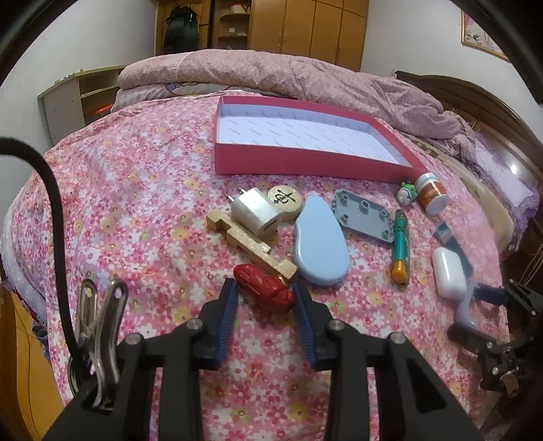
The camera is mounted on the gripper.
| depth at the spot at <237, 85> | 0.629 m. |
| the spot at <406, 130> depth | 0.617 m. |
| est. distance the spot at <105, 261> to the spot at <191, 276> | 0.063 m. |
